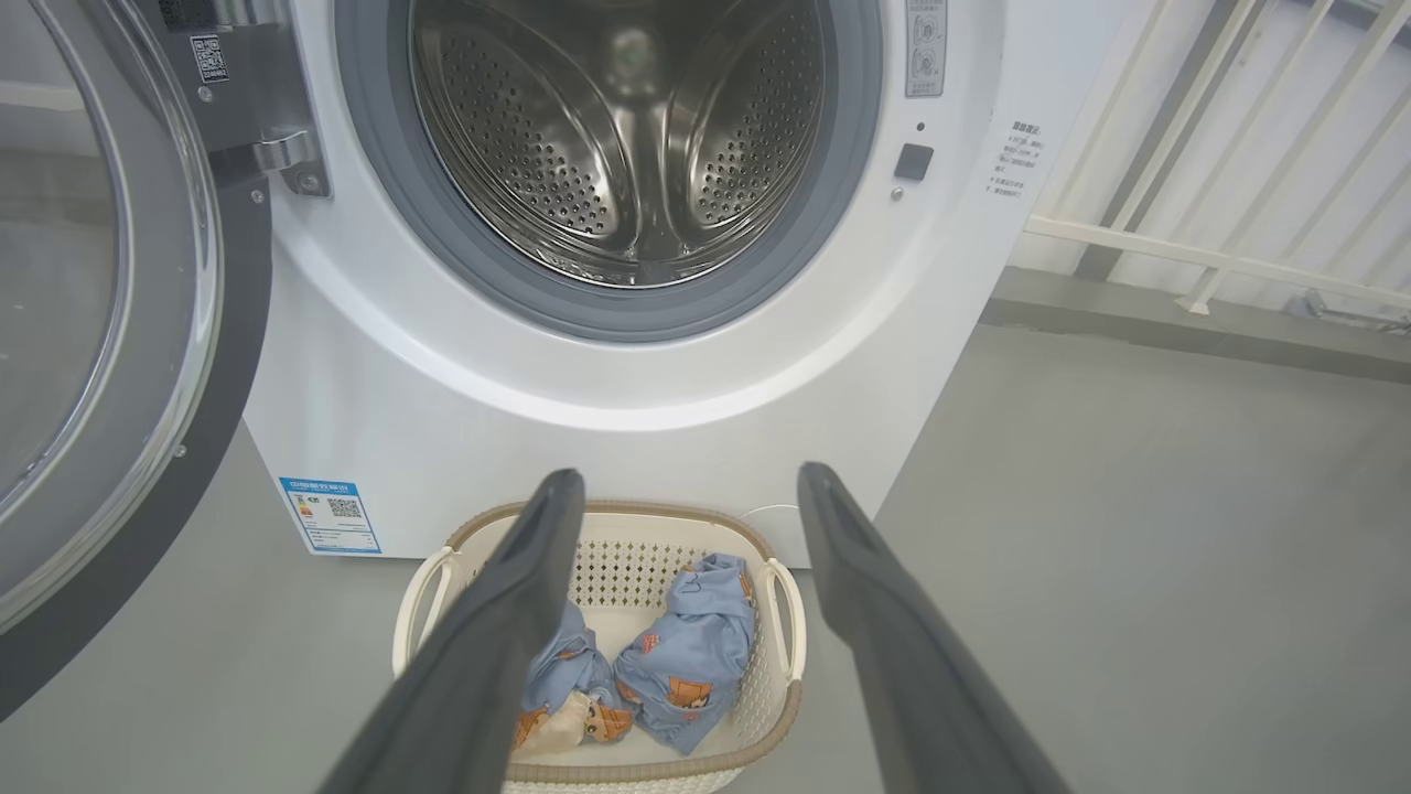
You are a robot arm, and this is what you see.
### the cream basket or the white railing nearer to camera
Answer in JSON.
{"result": "cream basket"}

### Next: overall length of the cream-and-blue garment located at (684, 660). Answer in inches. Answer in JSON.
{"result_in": 5.9}

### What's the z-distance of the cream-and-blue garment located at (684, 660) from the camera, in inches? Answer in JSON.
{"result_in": 17.1}

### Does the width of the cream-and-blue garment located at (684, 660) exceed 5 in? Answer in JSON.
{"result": false}

